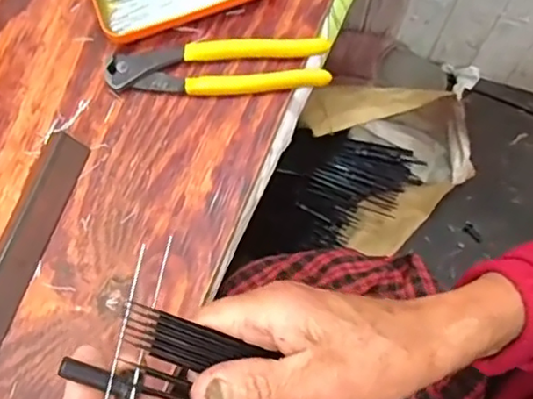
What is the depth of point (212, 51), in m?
0.441
